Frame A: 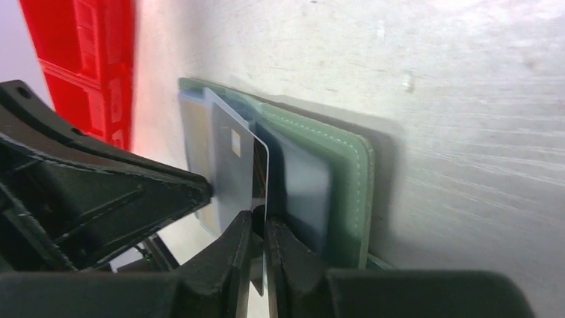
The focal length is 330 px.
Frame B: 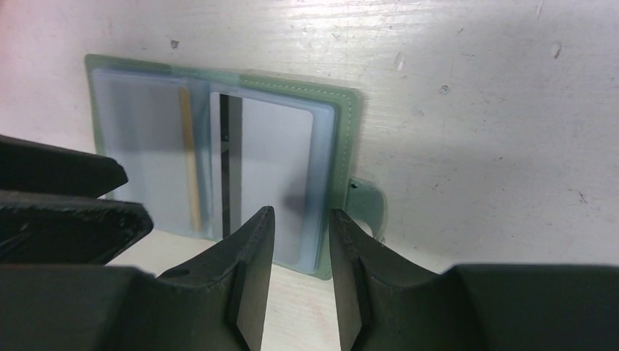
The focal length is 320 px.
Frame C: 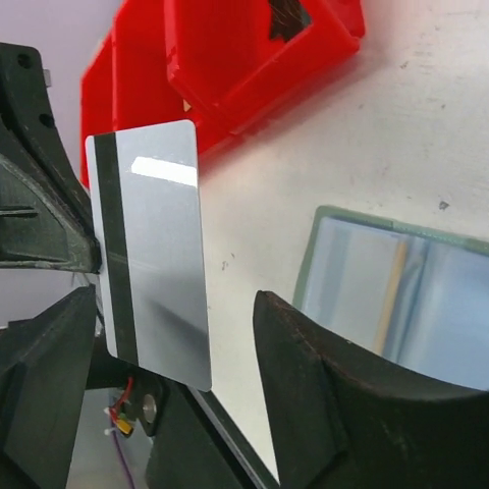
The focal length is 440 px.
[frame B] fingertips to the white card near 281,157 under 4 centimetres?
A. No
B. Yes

B.

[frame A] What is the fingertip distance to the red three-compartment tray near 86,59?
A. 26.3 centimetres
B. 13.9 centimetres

A.

